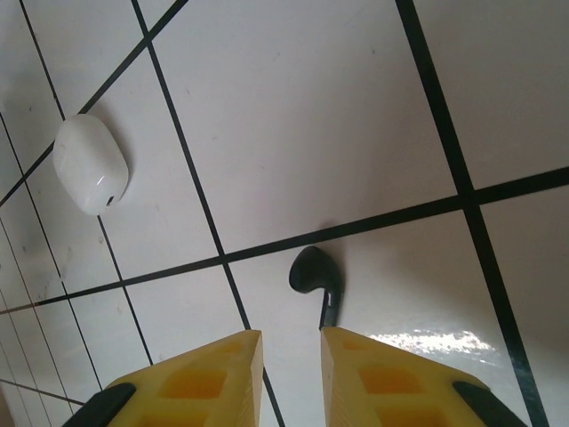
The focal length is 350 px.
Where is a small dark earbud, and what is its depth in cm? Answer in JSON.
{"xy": [315, 270], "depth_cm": 11.7}
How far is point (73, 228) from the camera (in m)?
0.24
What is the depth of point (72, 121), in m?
0.17
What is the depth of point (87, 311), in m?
0.26
